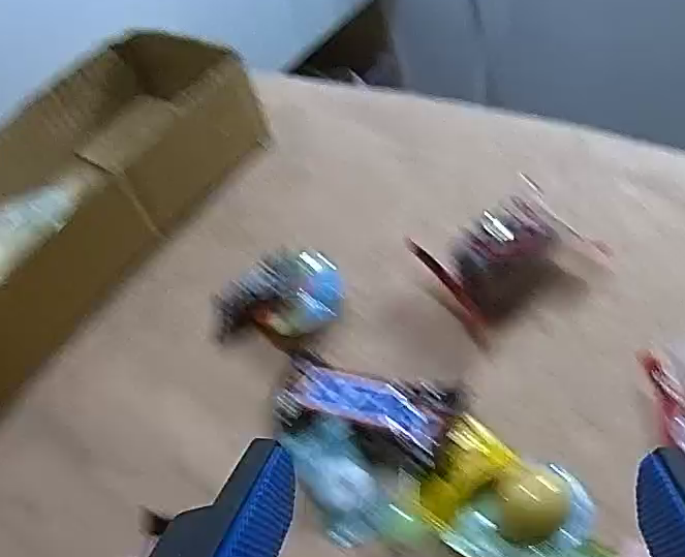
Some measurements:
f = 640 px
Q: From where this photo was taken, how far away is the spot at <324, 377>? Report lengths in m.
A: Roughly 0.258 metres from the viewpoint.
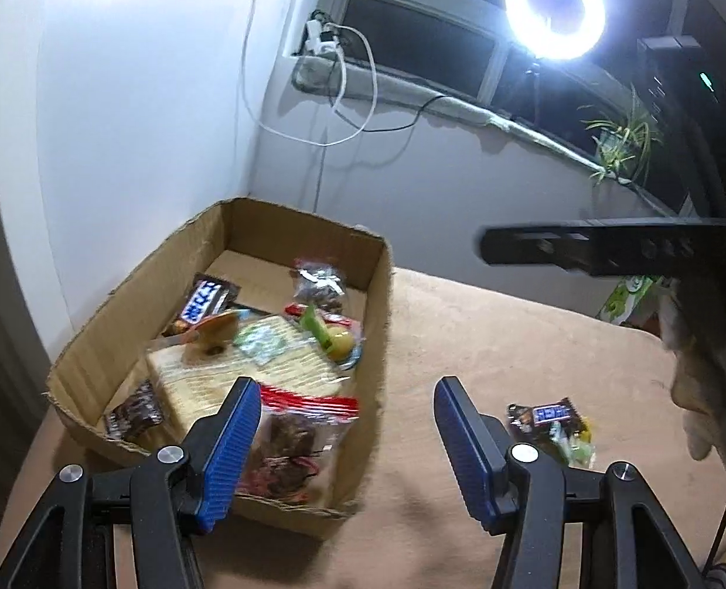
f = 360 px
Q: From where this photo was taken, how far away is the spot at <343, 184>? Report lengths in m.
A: Roughly 0.779 metres from the viewpoint.
